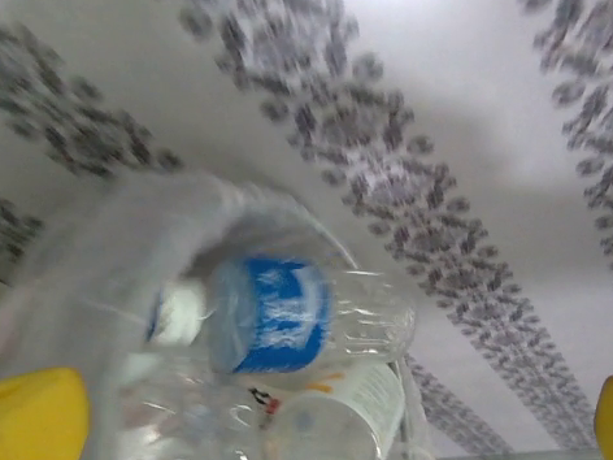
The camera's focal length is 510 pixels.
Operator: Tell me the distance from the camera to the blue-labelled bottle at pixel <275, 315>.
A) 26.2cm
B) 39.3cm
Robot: A) 26.2cm
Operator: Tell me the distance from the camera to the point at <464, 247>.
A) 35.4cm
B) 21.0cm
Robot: A) 35.4cm
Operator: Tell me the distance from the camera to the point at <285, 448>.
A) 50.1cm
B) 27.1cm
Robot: B) 27.1cm
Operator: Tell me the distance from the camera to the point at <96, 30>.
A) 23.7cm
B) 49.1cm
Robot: A) 23.7cm
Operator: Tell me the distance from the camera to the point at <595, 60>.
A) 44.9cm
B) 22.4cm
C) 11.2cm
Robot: B) 22.4cm
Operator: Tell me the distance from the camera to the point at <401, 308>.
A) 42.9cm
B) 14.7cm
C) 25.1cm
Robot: A) 42.9cm
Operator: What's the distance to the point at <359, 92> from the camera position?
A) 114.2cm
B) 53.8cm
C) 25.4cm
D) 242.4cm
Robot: C) 25.4cm
